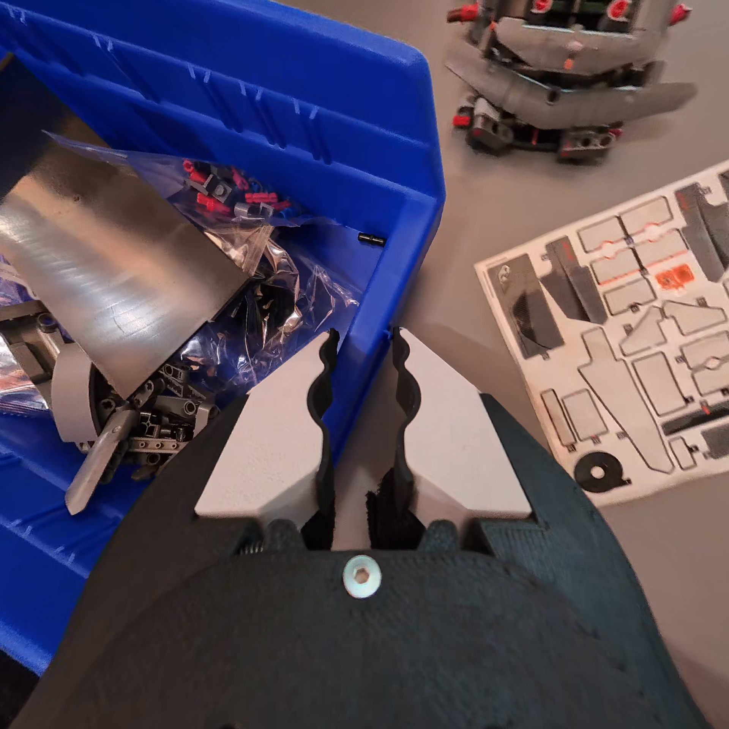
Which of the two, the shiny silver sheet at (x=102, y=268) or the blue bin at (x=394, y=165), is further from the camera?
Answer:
I'd go with the shiny silver sheet.
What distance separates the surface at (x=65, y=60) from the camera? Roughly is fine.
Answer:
It's roughly 0.14 metres from the lens.
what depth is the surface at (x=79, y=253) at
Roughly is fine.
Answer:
0.14 metres or so.
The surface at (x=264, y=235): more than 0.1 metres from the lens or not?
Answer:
yep
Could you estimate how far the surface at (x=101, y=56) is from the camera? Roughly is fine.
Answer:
Roughly 0.13 metres.
